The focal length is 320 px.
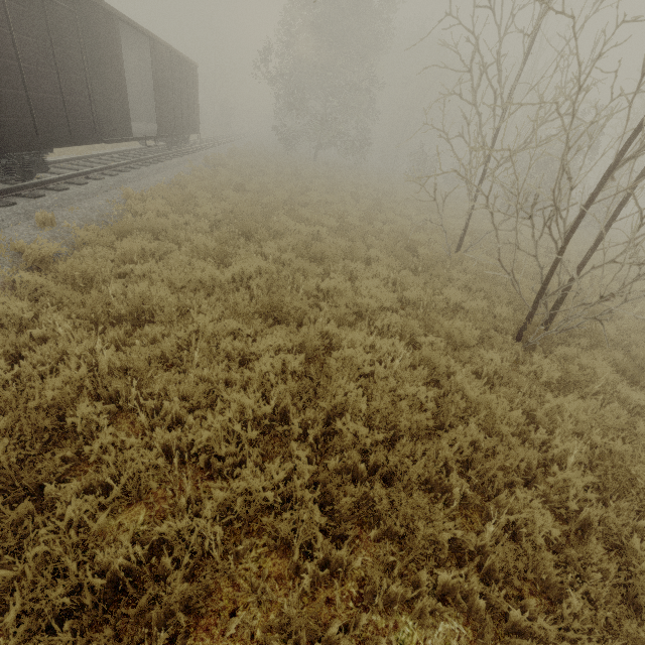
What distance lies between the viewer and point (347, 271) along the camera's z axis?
8.45 metres

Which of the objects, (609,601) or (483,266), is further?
(483,266)

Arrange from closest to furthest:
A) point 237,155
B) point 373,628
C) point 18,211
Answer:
point 373,628 → point 18,211 → point 237,155

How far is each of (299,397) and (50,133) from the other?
9.38 metres

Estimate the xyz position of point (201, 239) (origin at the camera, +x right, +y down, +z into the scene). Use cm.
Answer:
(-288, -197, 765)

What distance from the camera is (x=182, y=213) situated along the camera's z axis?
34.2 ft

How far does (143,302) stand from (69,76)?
26.0 ft

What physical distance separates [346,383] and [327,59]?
28007 mm

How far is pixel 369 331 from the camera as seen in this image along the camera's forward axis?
6.31 meters

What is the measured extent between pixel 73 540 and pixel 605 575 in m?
4.39

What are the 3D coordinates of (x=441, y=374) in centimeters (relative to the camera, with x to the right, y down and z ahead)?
(192, 83, 518)

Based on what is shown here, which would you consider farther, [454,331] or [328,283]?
[328,283]

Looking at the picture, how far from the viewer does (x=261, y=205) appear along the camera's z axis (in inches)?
517

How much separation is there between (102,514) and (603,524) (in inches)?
188

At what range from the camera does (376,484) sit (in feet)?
10.8

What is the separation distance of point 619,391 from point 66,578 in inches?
307

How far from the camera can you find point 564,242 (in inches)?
230

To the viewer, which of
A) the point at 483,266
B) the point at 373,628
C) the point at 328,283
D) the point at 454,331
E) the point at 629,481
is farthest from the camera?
the point at 483,266

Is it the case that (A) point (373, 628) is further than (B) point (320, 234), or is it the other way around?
(B) point (320, 234)

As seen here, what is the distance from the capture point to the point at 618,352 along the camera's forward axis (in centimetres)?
672

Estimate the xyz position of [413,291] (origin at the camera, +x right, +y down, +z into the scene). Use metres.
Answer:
(1.98, -0.67, 7.00)

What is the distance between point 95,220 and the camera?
26.8 feet

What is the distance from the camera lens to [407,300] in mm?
7258
